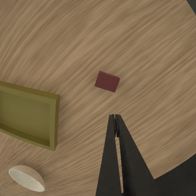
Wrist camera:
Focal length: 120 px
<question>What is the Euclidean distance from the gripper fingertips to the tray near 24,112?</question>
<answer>~13.7 cm</answer>
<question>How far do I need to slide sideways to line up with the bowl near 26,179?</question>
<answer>21.2 cm to the left</answer>
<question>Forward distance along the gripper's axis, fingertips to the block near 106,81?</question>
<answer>~1.7 cm</answer>
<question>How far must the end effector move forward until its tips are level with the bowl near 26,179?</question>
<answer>~1.5 cm</answer>
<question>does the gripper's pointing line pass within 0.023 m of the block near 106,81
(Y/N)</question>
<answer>N</answer>
